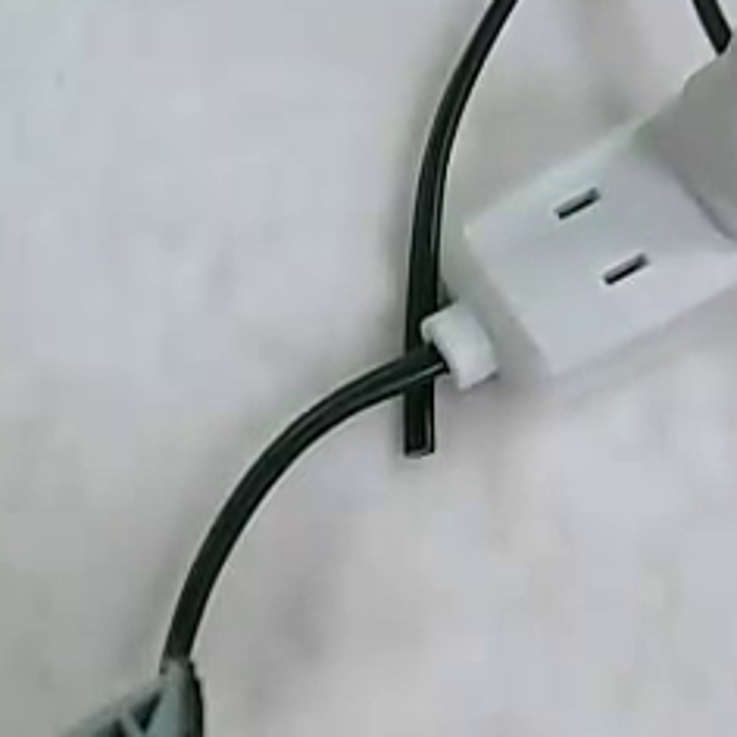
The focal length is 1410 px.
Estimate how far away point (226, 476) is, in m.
0.205
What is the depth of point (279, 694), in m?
0.194
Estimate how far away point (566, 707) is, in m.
0.191
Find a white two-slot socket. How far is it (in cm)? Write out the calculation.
Pixel: (591, 267)
Endpoints: (581, 153), (691, 338)
Apparent span = √((691 - 581)² + (338 - 153)²) = 215 px
Actual span ≈ 3.0 cm
Distance from the camera = focal length · actual span / apparent span = 1410 · 3.0 / 215 = 19.7 cm
